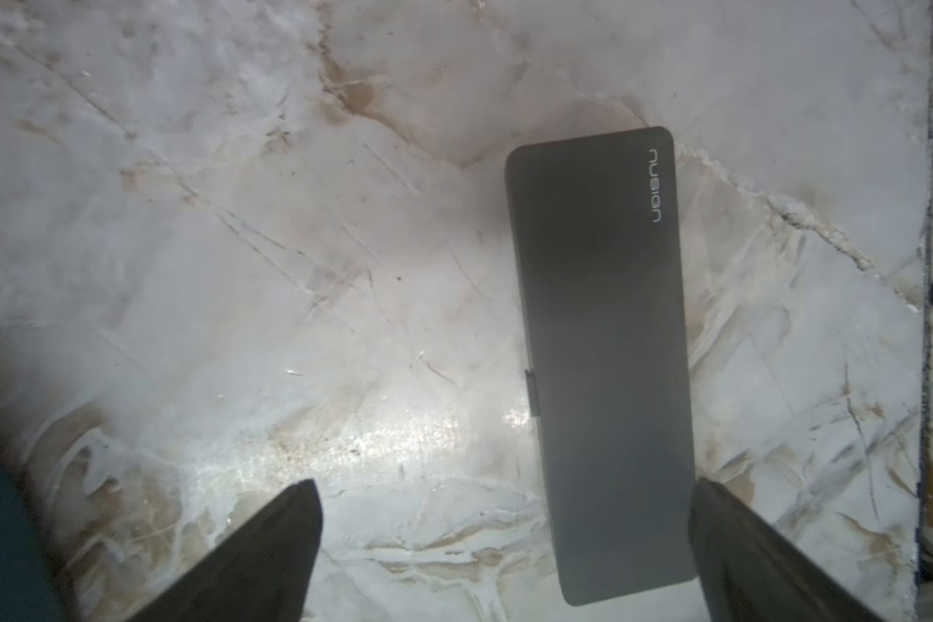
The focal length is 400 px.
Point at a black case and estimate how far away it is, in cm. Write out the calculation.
Location: (591, 189)
Edges: (587, 137), (635, 591)
Size in pixels = √((635 − 587)² + (591 − 137)²) = 457 px
Actual size ≈ 19.3 cm
Depth = focal length × actual size / size in pixels = 400 × 19.3 / 457 = 16.9 cm
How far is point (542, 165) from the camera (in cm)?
15.6
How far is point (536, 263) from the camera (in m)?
0.162
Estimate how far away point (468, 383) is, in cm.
19.0
